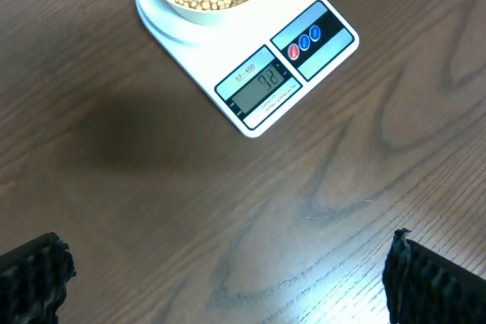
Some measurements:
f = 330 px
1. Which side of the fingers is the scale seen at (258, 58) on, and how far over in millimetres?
28 right
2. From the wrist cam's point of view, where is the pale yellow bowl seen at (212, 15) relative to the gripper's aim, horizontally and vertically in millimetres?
15 left, 43 up
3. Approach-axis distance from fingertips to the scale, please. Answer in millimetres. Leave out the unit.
252
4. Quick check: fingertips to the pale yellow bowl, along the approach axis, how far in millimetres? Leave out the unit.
236
